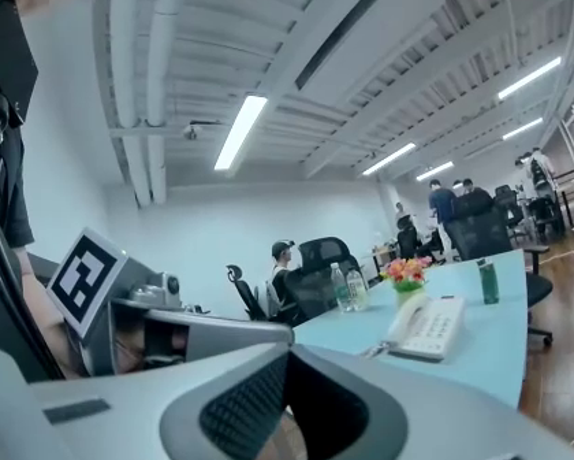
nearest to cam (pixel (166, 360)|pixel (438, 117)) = pixel (166, 360)
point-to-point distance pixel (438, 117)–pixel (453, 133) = 1.10 m
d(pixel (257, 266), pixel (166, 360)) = 3.14 m
